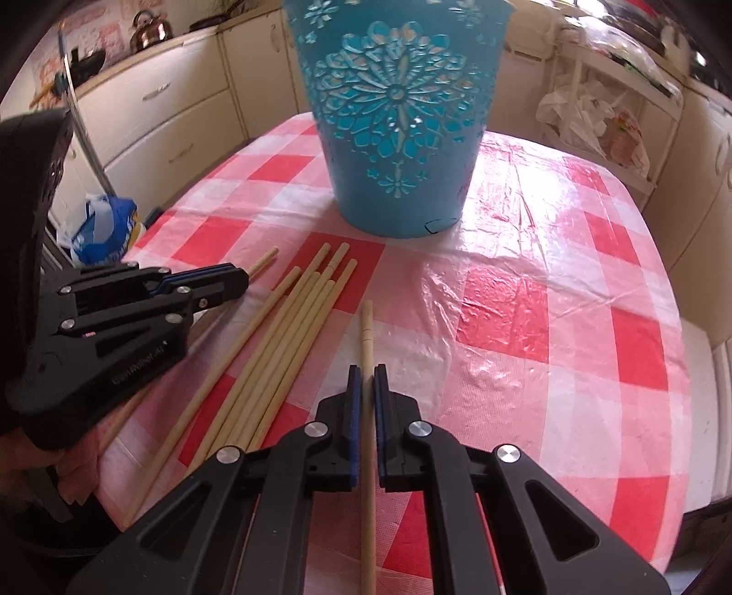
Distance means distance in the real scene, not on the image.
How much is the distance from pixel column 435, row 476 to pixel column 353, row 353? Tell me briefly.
It comes to 3 in.

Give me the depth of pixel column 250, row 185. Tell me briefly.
Roughly 10 in from the viewpoint.

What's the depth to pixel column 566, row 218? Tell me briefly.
I'd say 8 in.

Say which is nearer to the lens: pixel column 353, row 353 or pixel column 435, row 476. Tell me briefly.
Going with pixel column 435, row 476.

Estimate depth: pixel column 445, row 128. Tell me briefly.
It's roughly 5 in from the lens.

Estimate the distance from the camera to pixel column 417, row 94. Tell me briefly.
Looks like 4 in.

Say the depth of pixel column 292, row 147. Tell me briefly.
Close to 11 in.

